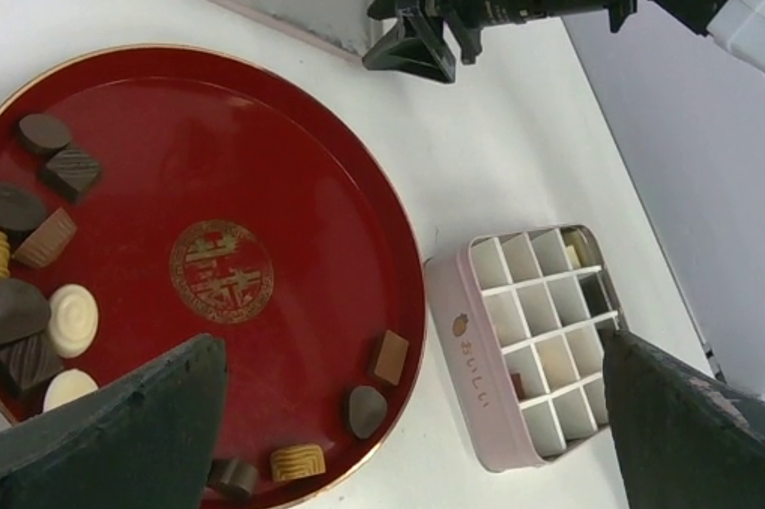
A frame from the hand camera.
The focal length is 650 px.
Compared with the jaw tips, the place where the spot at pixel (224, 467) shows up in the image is lower.
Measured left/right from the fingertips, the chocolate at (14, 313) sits 7.8 in to the left.
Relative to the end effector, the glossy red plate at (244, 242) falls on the left.
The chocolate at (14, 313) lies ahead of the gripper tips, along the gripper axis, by 4.1 in.
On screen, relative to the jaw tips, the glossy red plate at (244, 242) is higher.
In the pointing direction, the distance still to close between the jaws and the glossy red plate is 8.1 in.
